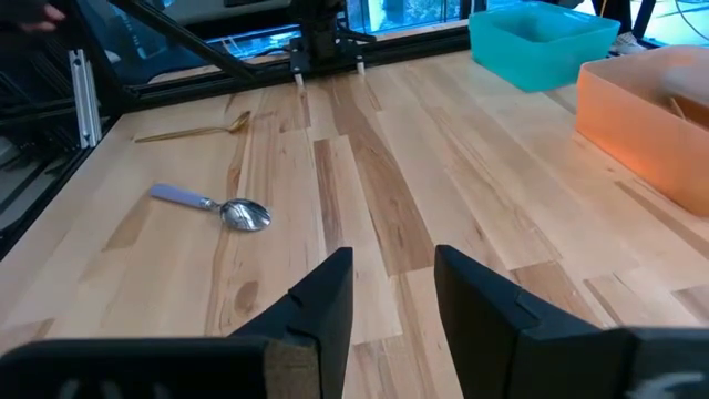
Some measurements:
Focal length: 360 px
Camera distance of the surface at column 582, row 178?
Somewhere near 13.2 in.

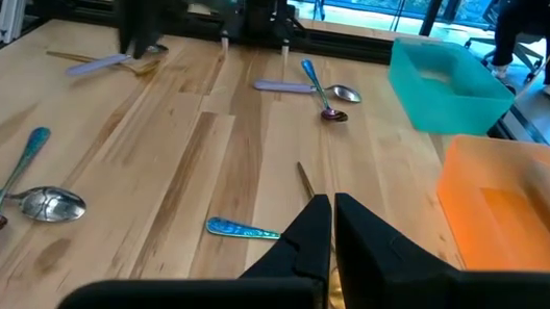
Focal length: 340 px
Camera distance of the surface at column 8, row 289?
Somewhere near 10.2 in.

